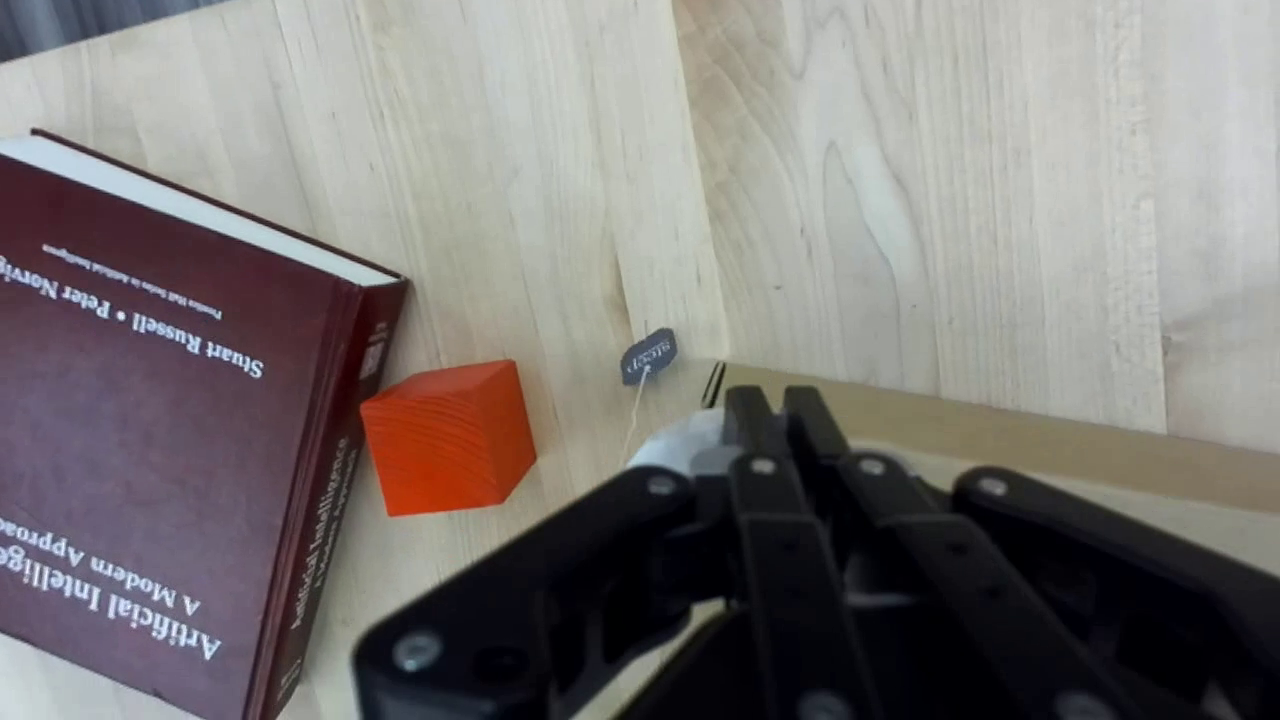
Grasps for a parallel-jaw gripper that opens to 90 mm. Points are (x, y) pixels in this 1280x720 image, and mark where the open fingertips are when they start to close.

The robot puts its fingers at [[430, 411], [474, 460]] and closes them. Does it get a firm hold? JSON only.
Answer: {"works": false, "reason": "too_narrow"}

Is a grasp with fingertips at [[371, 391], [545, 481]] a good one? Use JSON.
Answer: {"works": true}

